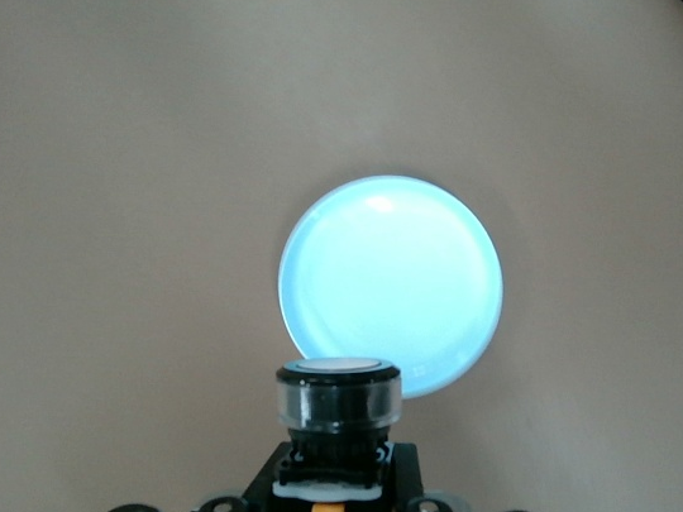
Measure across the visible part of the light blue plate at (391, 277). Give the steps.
Physical size ~ 18.7 cm
Edge pixels: (289, 240), (498, 321)
Size in the image = sqrt((498 - 289)**2 + (321 - 240)**2) = 224 px
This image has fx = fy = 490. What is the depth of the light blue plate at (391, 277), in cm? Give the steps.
Distance = focal length * physical size / size in the image = 490 * 18.7 / 224 = 40.9 cm
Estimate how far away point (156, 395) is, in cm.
44.8
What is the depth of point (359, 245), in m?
0.418
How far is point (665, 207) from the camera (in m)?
0.413
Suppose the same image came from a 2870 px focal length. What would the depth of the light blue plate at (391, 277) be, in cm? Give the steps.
Distance = focal length * physical size / size in the image = 2870 * 18.7 / 224 = 239.6 cm
